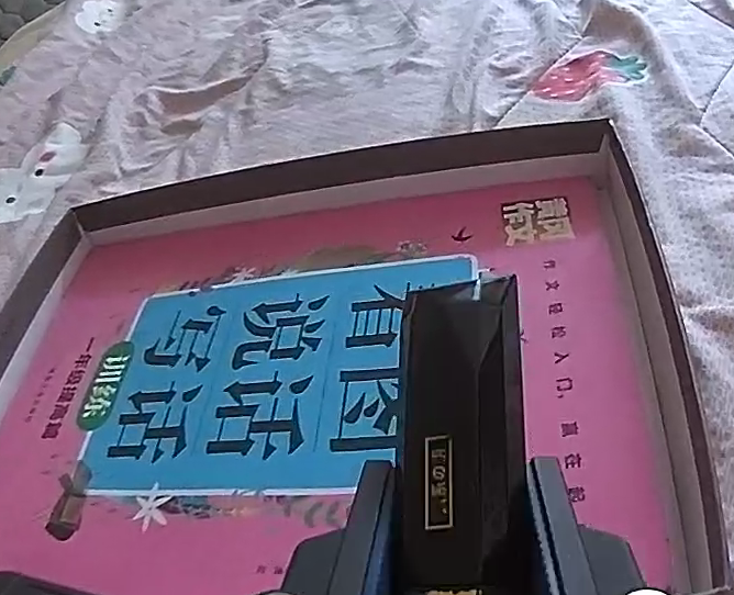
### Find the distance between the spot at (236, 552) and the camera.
around 0.218 m

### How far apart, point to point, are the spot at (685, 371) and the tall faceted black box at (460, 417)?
around 0.115 m

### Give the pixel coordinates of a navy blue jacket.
No navy blue jacket in view, so I can't say.

